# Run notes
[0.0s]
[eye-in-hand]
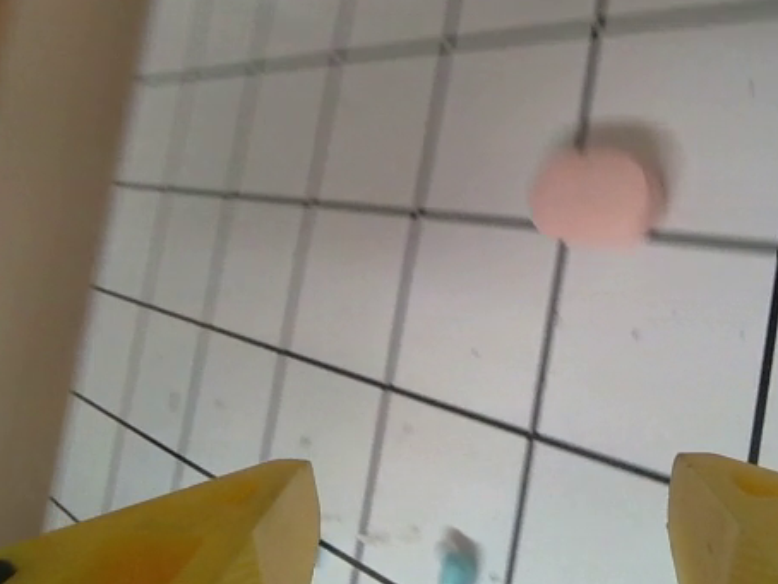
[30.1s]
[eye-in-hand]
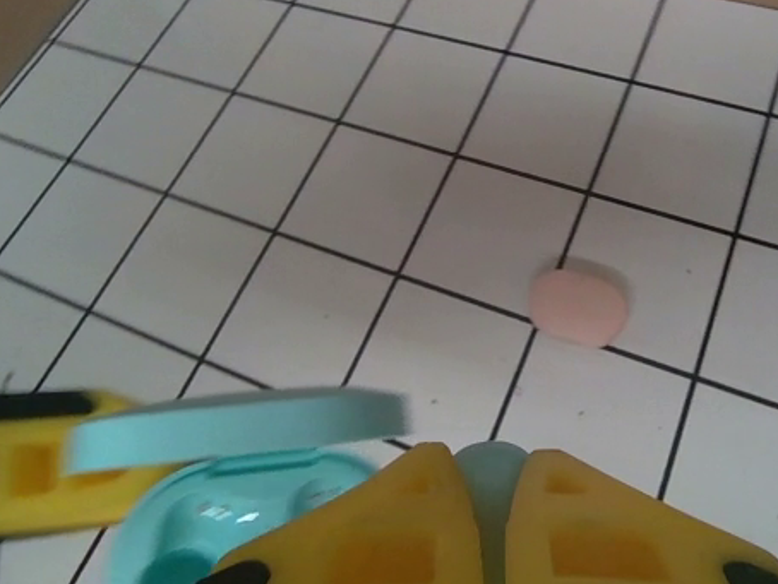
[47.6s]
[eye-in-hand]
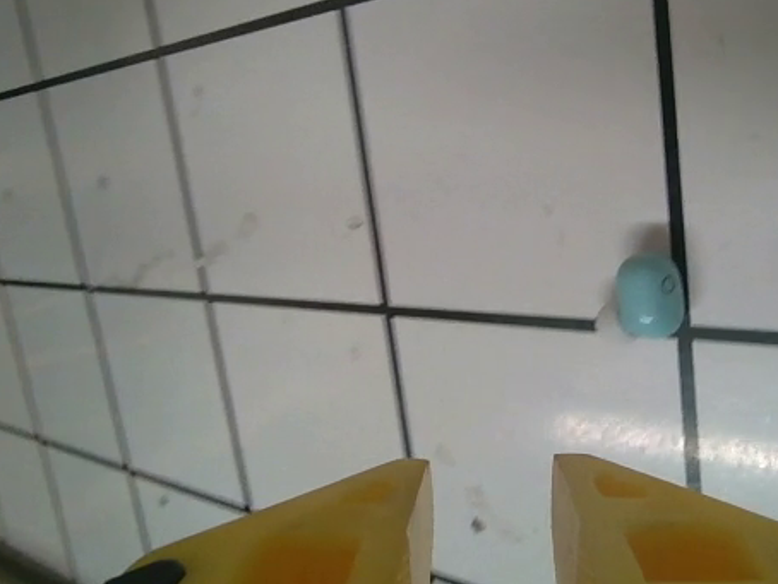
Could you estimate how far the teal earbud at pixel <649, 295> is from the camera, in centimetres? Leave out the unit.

16.3

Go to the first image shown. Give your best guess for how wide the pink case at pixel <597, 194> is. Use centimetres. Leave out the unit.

6.0

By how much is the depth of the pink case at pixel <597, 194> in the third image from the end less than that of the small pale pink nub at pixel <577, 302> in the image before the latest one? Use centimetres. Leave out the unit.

12.7

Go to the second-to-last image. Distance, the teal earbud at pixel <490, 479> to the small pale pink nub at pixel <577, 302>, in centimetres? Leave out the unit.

34.5

